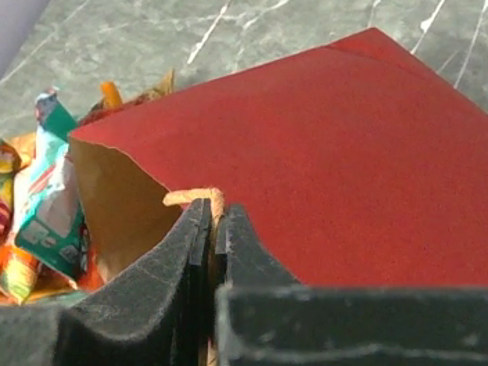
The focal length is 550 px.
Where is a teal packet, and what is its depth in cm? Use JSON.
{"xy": [50, 232], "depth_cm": 46.8}
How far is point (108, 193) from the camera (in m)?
0.327
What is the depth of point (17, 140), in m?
0.686
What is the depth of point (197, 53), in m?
0.621
